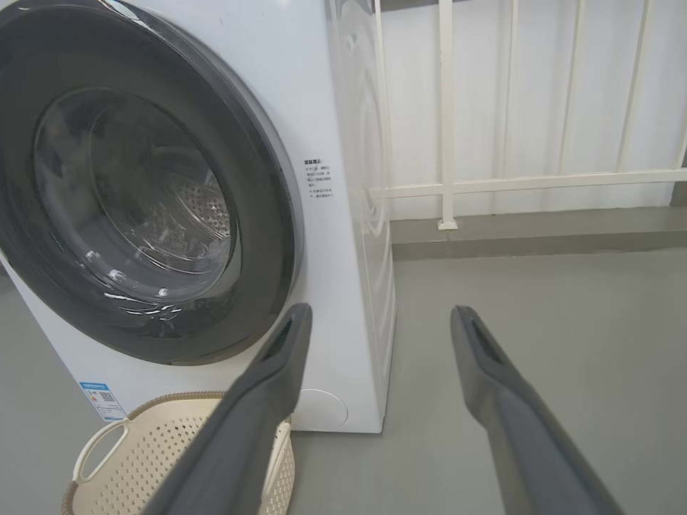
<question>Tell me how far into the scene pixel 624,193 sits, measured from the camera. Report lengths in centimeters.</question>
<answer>113.5 centimeters from the camera.</answer>
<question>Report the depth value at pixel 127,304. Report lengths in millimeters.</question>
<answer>Roughly 521 millimeters from the viewpoint.</answer>
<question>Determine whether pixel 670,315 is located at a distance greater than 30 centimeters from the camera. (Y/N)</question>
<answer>Y</answer>
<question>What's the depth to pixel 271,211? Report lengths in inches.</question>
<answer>It's roughly 16.0 inches from the lens.</answer>
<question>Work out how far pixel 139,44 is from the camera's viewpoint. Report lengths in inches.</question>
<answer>Depth: 13.8 inches.</answer>
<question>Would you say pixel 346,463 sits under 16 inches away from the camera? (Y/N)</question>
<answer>N</answer>
